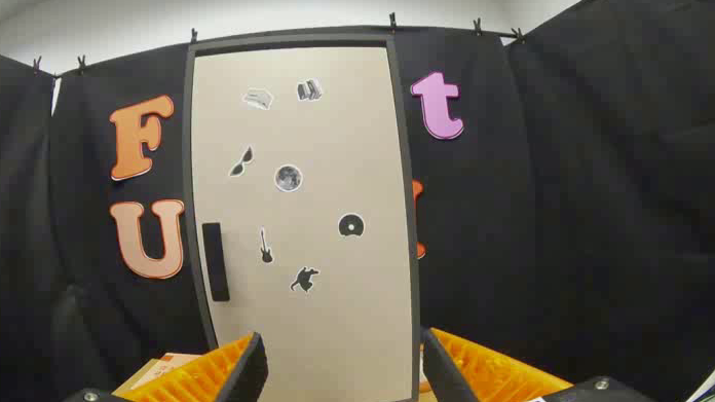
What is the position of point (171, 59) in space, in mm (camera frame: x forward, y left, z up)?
(1026, 699, 618)

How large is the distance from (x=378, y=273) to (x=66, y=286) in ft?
3.860

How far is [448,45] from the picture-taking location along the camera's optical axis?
113.5 cm

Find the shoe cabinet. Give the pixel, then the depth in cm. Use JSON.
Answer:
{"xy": [301, 225], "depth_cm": 51.7}

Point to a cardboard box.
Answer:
[155, 369]

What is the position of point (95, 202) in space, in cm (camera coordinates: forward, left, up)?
(96.1, 95.8, -0.7)

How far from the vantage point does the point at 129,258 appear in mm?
973

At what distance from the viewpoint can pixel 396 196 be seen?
1.769 ft

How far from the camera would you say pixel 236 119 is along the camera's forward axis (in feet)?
1.657

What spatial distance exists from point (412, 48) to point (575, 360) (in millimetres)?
1458

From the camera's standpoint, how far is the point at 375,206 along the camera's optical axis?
1.753ft

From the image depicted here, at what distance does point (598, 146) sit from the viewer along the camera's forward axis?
886 mm

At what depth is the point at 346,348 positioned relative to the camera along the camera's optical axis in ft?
1.730

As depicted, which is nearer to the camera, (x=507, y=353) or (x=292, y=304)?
(x=292, y=304)

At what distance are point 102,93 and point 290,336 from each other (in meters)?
1.264

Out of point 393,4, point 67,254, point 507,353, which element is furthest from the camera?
point 393,4

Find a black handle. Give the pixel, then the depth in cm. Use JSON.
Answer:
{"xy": [215, 261], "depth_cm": 47.2}

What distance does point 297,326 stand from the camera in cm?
51.5

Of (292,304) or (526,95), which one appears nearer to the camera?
(292,304)

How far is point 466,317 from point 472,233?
350mm
